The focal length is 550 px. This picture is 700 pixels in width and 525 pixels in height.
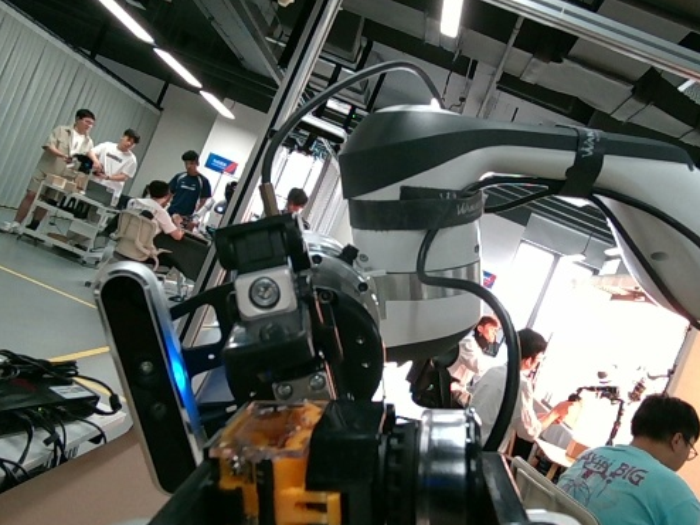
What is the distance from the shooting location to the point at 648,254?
389 millimetres

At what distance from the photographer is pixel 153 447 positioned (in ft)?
0.626

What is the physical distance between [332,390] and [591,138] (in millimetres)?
261

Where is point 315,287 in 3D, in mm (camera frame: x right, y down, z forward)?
(-13, 10, 215)

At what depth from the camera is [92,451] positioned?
1027 millimetres

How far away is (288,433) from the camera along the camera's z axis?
0.457 ft

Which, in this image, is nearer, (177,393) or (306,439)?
(306,439)

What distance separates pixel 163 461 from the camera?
0.191 metres

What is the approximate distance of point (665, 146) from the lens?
36.4 cm

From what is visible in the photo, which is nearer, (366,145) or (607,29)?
(366,145)

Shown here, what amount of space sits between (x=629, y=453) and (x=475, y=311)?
174.3cm

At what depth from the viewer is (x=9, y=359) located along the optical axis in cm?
107.3

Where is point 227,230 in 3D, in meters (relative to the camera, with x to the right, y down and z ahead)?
(-0.042, -0.011, 0.194)

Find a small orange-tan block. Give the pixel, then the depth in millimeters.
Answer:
[275,473], 129 millimeters

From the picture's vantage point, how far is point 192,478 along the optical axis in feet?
0.467

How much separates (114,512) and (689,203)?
0.897 metres

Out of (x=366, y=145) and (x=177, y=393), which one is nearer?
(x=177, y=393)

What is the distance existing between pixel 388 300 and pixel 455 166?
98mm
